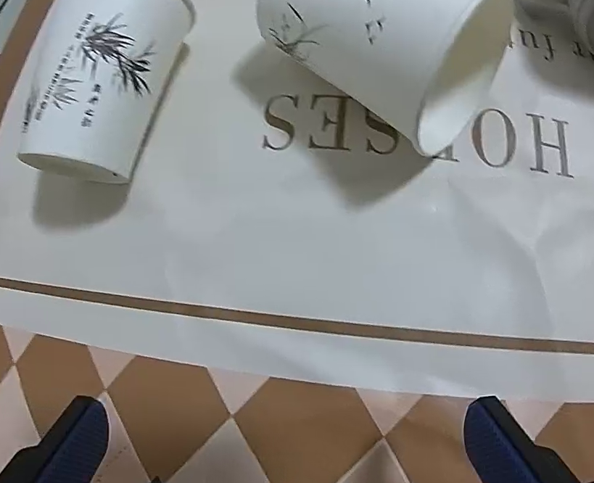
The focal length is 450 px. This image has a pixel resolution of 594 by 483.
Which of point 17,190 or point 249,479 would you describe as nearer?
point 249,479

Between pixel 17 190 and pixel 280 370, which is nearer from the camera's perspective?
pixel 280 370

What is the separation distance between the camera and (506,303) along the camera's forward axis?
0.161 meters

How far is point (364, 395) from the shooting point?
6.32 inches

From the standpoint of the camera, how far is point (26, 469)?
71mm

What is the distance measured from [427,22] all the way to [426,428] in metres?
0.143

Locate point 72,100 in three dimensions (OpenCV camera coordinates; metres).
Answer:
(-0.088, -0.057, 0.153)

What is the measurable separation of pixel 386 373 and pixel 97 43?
174 millimetres

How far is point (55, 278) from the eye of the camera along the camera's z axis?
0.194 metres

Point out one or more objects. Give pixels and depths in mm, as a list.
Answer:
- white cup [103,69]: 157 mm

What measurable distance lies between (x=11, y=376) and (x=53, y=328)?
1.52 inches

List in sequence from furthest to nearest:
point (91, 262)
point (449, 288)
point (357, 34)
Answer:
point (91, 262) > point (449, 288) > point (357, 34)

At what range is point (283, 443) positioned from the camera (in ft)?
0.525

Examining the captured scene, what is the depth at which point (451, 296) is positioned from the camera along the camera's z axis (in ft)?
0.542

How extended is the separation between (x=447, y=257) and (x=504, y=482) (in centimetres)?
10.0

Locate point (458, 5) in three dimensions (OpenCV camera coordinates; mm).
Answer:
(51, -75, 120)

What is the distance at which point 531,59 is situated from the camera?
0.611ft

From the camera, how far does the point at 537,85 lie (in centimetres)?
18.2
